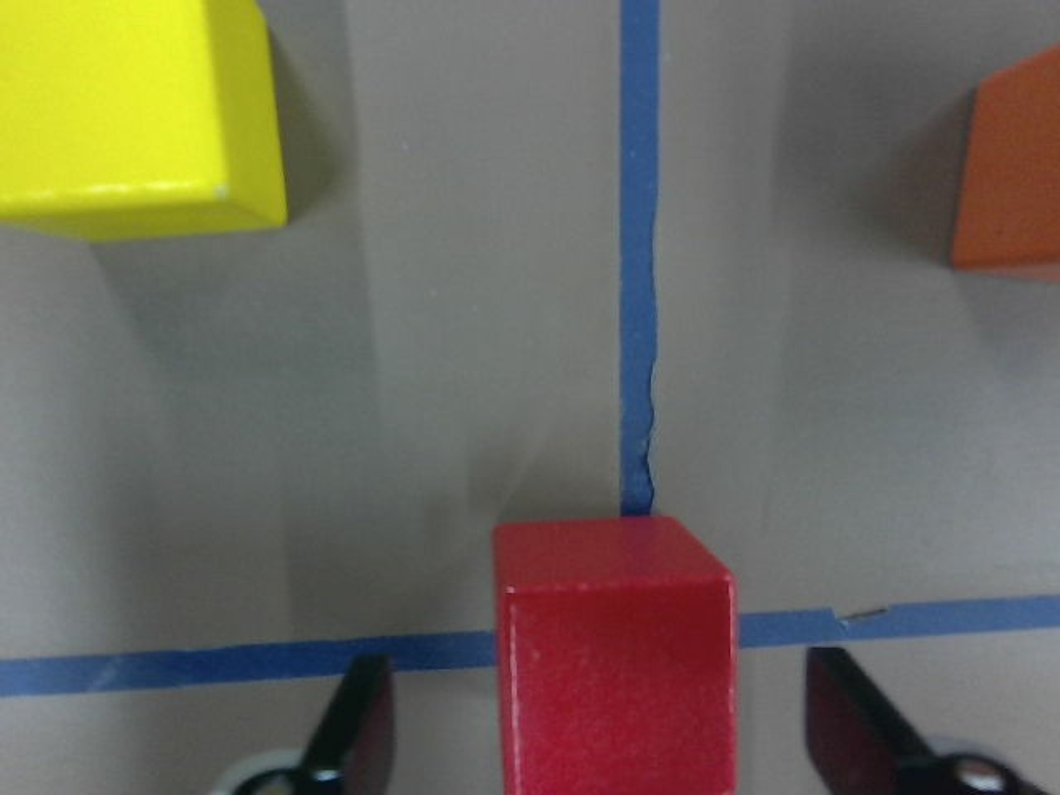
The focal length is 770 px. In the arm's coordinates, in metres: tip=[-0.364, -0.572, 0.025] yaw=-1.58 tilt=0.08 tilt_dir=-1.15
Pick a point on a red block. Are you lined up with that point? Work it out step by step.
Red block: pixel (613, 655)
Going straight down, the gripper lands at: (594, 675)
Error right in the picture ≈ 0.004 m
Error up in the picture ≈ 0.005 m
Picture right, in the arm's axes = (cos(yaw), sin(yaw)) = (cos(-1.58), sin(-1.58)) = (-0.009, -1.000)
Picture up, in the arm's axes = (-sin(yaw), cos(yaw)) = (1.000, -0.009)
Move = error right × picture right + error up × picture up = 0.004 × (-0.009, -1.000) + 0.005 × (1.000, -0.009) = (0.005, -0.004) m
New position = tip + move = (-0.364, -0.572) + (0.005, -0.004) = (-0.359, -0.576) m
Length of the move = √(0.005² + (-0.004)²) = 0.006 m
Lined up (within 0.02 m)? 0.006 < 0.02, so yes
